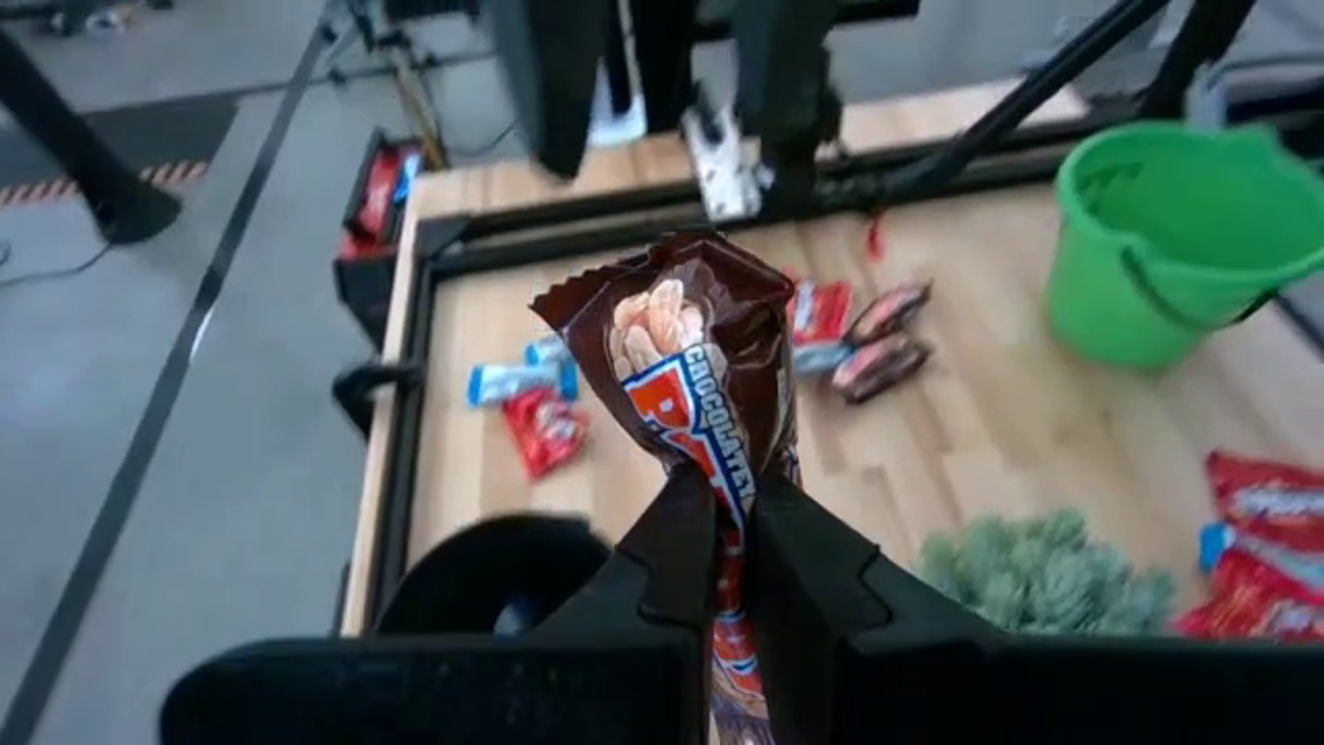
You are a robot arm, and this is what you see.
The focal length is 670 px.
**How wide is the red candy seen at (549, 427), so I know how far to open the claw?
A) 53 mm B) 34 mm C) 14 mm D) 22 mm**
A

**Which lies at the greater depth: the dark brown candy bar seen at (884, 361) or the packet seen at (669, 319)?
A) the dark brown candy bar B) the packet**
A

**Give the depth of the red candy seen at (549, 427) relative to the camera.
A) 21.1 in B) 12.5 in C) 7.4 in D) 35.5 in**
A

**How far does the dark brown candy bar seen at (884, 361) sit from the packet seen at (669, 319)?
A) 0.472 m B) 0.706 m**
A

